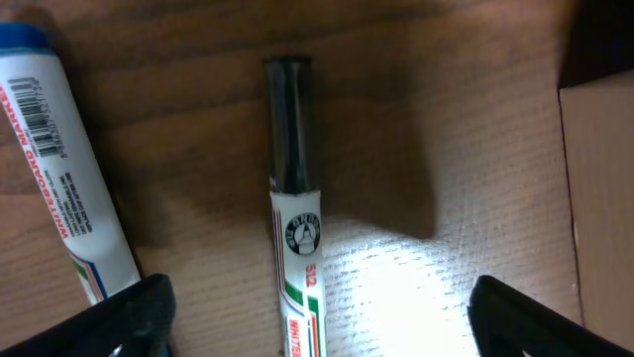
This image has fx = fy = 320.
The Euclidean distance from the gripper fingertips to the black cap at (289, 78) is 6.2 cm.
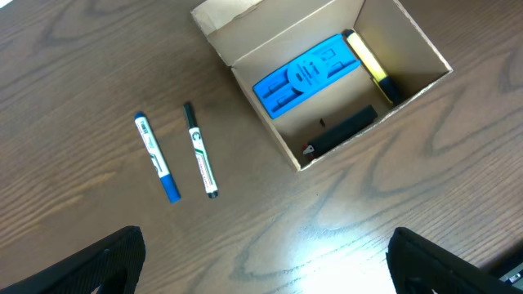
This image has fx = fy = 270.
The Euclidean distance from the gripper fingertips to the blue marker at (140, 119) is 34.1 cm.
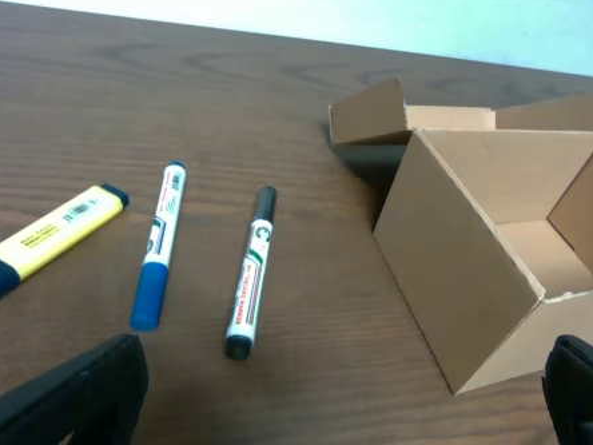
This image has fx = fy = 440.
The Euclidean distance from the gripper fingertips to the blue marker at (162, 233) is 21.6 cm.
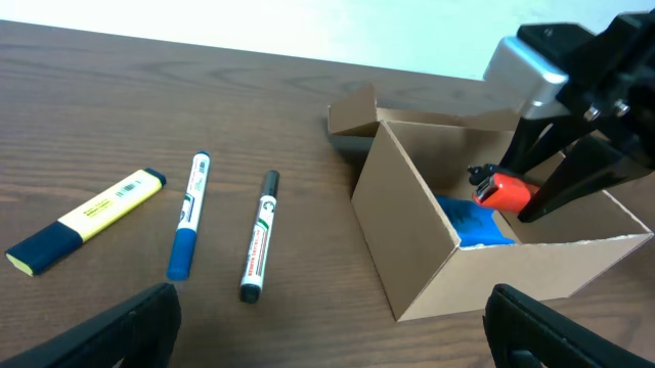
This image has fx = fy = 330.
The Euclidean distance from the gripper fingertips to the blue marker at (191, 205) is 21.6 cm.
